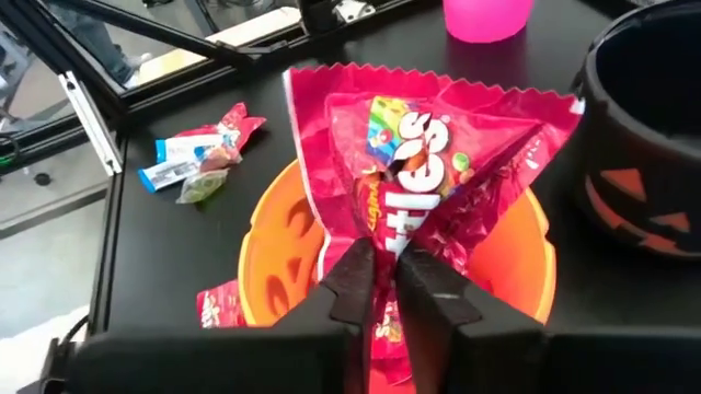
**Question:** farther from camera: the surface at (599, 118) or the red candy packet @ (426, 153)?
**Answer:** the surface at (599, 118)

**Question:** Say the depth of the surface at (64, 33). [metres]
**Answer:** 0.479 metres

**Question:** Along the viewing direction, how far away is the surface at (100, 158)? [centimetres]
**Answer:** 51.4 centimetres

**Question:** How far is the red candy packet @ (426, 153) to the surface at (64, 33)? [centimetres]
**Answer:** 59.7 centimetres

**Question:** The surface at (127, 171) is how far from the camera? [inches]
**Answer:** 20.1 inches

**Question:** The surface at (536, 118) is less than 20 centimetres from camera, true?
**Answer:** yes

